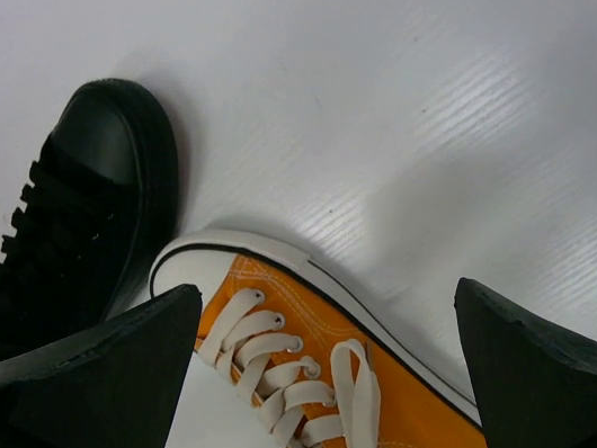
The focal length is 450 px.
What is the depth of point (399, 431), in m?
0.23
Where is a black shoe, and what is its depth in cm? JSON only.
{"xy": [96, 222], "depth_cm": 26.2}
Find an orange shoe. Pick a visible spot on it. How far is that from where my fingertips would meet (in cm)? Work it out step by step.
Where the fingertips would meet: at (326, 291), depth ≈ 14.9 cm
Orange shoe: at (366, 422), depth ≈ 21.3 cm
Ahead = object depth - fingertip depth = 21.3 - 14.9 = 6.4 cm
Right of the fingertips ≈ 1.7 cm
Down from the fingertips ≈ 7.1 cm
Straight-line distance = √(ahead² + right² + down²) = √(6.4² + 1.7² + 7.1²) = 9.7 cm
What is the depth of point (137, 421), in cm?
10.4
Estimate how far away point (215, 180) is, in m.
0.29
